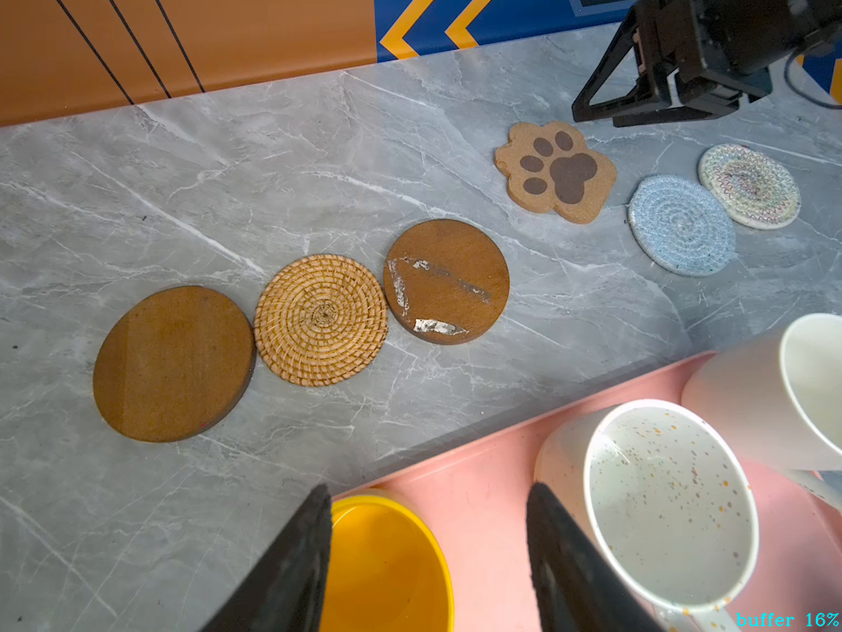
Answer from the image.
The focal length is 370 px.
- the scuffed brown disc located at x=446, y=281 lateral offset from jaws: 1.6 cm right
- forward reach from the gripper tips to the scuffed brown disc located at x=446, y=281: 22.6 cm
